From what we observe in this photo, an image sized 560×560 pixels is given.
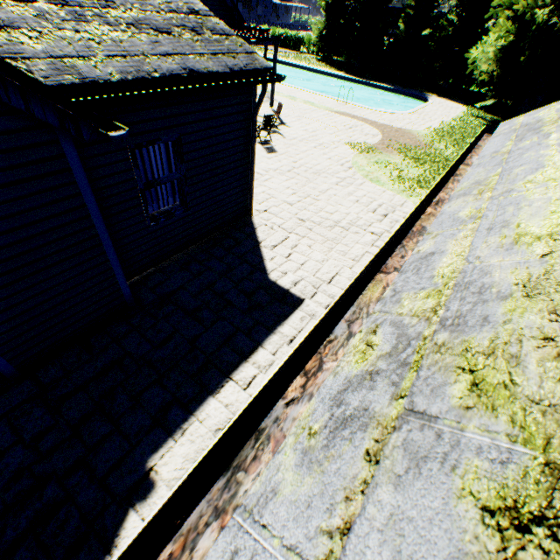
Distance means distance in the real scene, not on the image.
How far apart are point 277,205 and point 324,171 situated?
345cm

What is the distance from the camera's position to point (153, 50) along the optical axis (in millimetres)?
4172

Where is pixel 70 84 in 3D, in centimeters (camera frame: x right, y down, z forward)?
(-251, -234, 336)

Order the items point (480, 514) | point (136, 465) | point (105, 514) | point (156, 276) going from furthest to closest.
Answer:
point (156, 276) > point (136, 465) > point (105, 514) > point (480, 514)

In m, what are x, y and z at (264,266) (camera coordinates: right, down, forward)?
(-0.36, -0.32, 6.61)

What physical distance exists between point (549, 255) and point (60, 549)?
16.2ft

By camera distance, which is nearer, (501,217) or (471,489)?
(471,489)

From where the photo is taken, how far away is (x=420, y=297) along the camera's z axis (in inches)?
48.9

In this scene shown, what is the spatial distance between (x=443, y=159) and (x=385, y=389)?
50.7 ft

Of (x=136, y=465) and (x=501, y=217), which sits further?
(x=136, y=465)

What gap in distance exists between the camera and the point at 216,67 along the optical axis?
484cm

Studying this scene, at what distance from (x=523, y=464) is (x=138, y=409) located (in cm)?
461

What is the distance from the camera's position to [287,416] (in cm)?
113

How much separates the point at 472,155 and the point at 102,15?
17.7 ft

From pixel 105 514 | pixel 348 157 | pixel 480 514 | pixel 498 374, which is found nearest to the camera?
pixel 480 514

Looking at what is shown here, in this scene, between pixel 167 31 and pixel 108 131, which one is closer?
pixel 108 131

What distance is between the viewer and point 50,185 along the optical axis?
11.1ft

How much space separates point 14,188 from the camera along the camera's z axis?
3.14 metres

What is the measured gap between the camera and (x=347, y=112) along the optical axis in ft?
58.5

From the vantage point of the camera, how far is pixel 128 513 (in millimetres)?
3289

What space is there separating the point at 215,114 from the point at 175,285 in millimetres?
3531

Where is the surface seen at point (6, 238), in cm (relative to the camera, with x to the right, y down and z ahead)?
(-323, -49, 331)

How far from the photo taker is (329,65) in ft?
106
